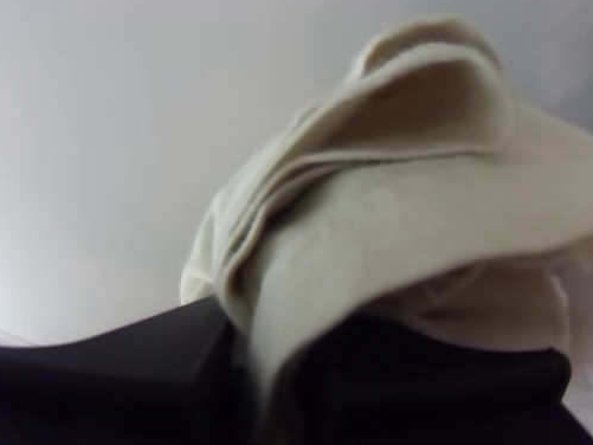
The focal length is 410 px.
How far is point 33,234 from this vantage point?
544 mm

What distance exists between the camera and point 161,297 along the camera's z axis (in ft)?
2.206

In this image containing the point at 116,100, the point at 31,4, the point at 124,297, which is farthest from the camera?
the point at 124,297

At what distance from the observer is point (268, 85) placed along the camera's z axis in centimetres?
34.9

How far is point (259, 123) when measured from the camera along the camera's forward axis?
38.4 centimetres

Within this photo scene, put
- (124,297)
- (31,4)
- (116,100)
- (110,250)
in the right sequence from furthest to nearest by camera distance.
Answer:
(124,297)
(110,250)
(116,100)
(31,4)

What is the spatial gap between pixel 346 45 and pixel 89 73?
0.782 feet

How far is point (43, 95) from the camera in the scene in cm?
34.2

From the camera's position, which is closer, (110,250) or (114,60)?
(114,60)

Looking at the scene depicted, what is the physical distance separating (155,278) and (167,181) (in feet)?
0.762

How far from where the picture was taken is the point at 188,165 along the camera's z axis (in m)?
0.429

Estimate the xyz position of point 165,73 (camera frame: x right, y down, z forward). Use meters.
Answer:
(-0.117, -0.133, 0.335)

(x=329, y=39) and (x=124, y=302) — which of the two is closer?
(x=329, y=39)

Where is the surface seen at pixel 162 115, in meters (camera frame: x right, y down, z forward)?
(-0.130, -0.104, 0.373)

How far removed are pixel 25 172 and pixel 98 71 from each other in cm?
20.9

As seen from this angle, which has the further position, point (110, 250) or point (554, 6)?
point (110, 250)

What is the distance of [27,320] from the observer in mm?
854

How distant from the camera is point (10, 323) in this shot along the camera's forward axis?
0.911m

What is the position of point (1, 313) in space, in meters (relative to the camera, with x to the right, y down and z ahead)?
(-0.770, 0.260, 0.852)

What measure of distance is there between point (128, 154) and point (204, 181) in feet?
0.300

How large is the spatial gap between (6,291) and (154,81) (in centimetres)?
71.4

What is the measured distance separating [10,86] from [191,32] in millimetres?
213

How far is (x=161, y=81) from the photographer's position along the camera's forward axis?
1.121 feet
